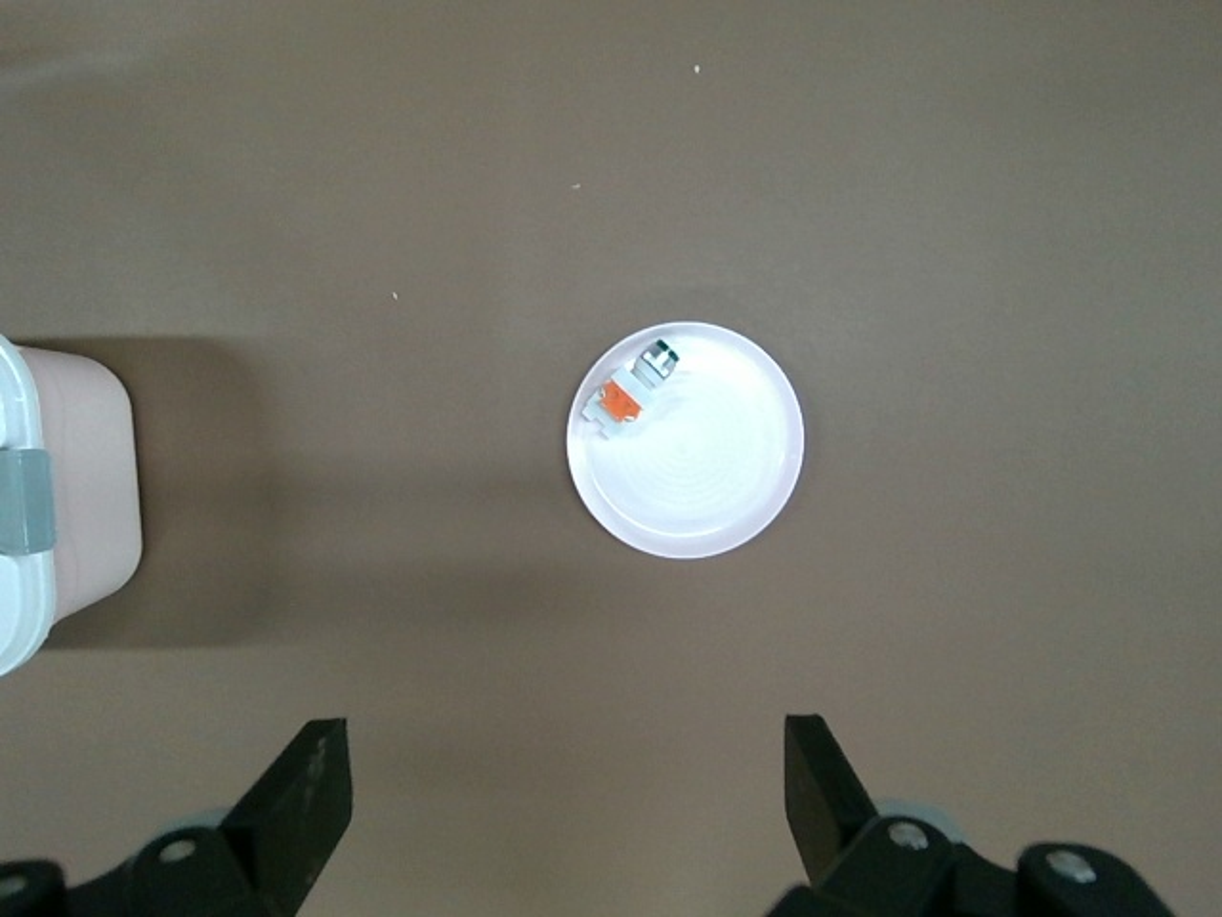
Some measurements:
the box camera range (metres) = 0.497
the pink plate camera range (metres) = 0.595
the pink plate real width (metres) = 0.187
